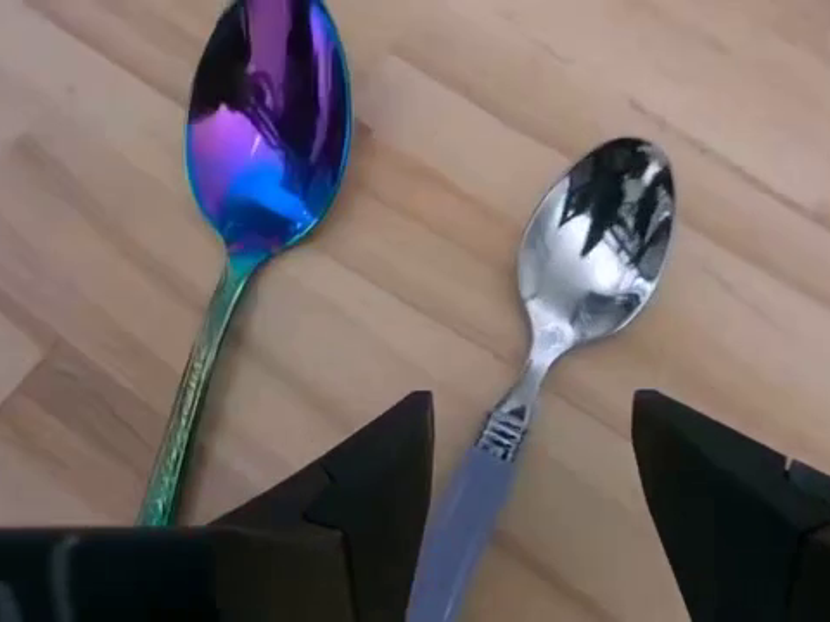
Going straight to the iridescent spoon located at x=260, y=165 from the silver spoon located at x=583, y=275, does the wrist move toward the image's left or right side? left
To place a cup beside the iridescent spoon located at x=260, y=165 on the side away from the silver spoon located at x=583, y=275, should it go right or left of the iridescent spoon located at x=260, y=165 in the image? left
